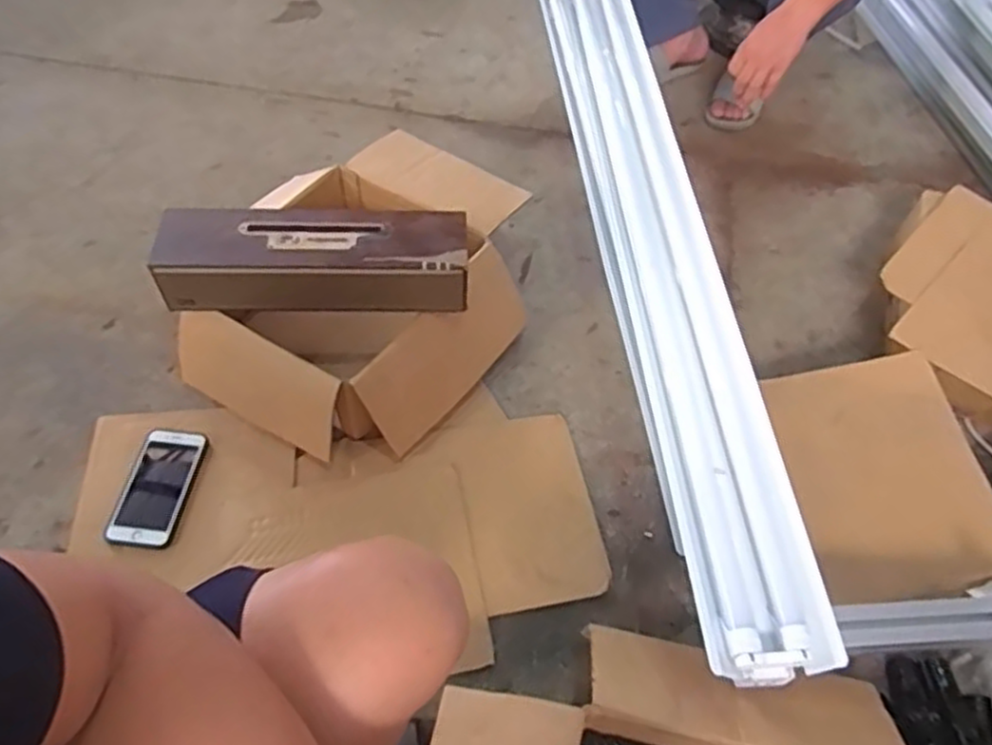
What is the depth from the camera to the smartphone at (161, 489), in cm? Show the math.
Edge pixels: (179, 430), (133, 547)
Actual span parallel to the image plane: about 15.9 cm
Span in the image = sqrt((179 - 133)^2 + (547 - 430)^2) = 126 px
Focal length: about 720 px
Distance = focal length * actual span / span in the image = 720 * 15.9 / 126 = 90.9 cm
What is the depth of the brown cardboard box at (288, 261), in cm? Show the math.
Edge pixels: (147, 261), (467, 263)
Actual span parallel to the image plane: about 40.3 cm
Span in the image = sqrt((467 - 147)^2 + (263 - 261)^2) = 320 px
Distance = focal length * actual span / span in the image = 720 * 40.3 / 320 = 90.7 cm
